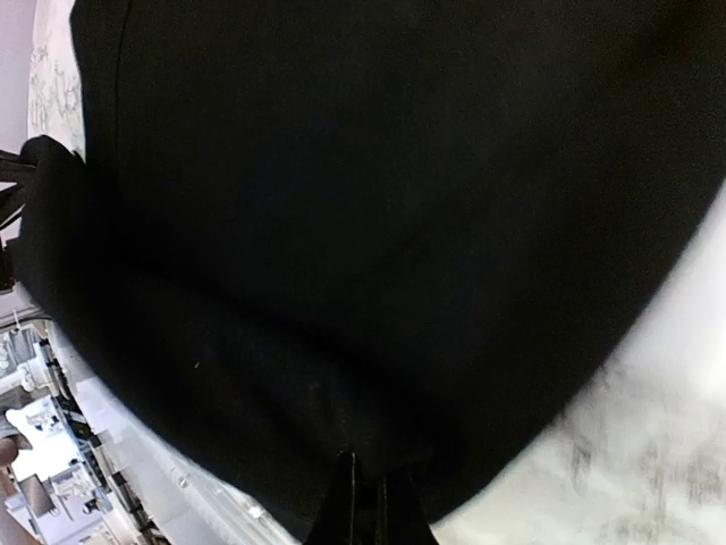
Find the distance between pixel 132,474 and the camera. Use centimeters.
about 50.2 centimeters
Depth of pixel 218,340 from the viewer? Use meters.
about 0.140 meters
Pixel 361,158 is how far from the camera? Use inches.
about 3.9 inches
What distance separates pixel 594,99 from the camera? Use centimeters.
about 6.3 centimeters
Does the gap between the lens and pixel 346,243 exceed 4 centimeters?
yes
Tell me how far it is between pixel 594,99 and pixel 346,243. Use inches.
about 2.9 inches
